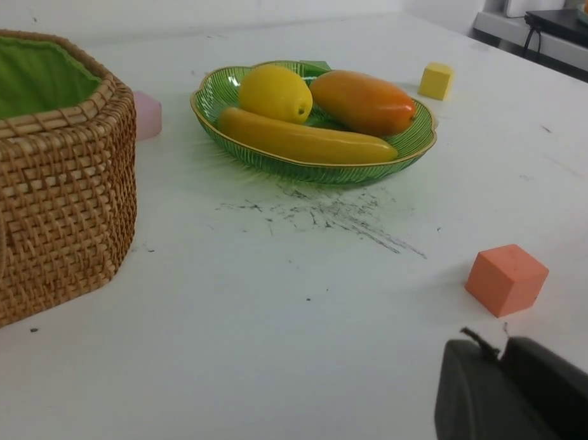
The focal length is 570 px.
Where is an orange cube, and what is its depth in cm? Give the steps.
Position in the image: (505, 278)
Edges: (476, 258), (534, 301)
Span in the image = sqrt((534 - 476)^2 + (301 - 258)^2) = 72 px
Physical span: about 5.3 cm
Depth = focal length * physical span / span in the image = 570 * 5.3 / 72 = 42.0 cm
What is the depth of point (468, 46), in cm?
99.9
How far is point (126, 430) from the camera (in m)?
0.30
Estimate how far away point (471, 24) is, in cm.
124.2
